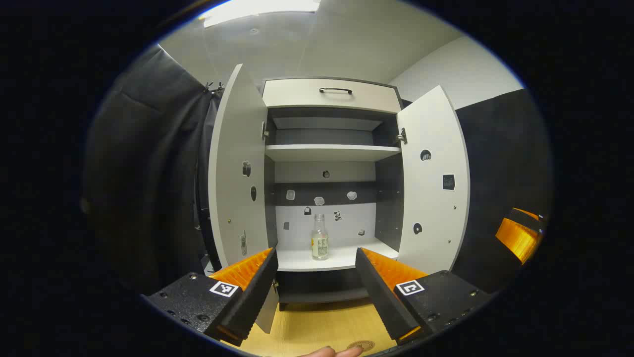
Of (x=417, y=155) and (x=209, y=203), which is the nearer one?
(x=209, y=203)

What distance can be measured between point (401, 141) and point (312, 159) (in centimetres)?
37.7

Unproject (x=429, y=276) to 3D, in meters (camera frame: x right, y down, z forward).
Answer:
(0.071, 0.068, 0.062)

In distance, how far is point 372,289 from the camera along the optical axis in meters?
0.084

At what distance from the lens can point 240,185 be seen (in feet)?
0.940

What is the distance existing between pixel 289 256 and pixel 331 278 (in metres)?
0.271

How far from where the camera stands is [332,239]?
712 millimetres

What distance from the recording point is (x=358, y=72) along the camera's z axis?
1650 millimetres

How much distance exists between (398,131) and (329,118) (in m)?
0.278

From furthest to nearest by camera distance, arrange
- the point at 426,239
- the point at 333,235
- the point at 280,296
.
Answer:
1. the point at 333,235
2. the point at 280,296
3. the point at 426,239

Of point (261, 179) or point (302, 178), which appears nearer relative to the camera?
point (261, 179)

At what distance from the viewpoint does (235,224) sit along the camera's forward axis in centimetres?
24.7

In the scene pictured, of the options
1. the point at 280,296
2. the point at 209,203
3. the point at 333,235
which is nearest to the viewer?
the point at 209,203

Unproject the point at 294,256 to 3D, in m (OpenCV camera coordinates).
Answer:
(-0.081, 0.326, 0.543)

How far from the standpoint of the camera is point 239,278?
3.21 inches

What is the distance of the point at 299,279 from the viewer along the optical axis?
1.992 ft

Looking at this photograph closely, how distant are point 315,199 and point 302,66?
204.5cm

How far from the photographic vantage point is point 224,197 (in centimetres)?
21.8

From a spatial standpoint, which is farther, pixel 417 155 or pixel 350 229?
pixel 350 229

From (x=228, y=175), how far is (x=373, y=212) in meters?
0.680

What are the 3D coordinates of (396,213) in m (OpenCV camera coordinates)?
(0.308, 0.141, 0.541)

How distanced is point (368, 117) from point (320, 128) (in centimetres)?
25.4

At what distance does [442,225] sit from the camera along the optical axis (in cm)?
28.6
